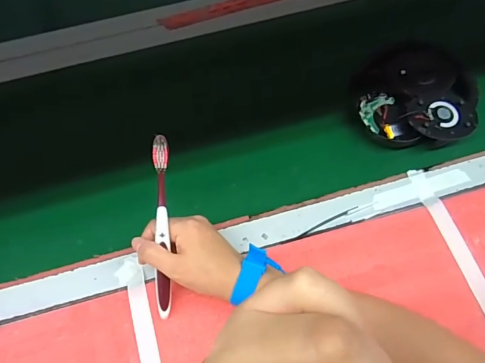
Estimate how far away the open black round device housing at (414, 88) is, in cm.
47.9
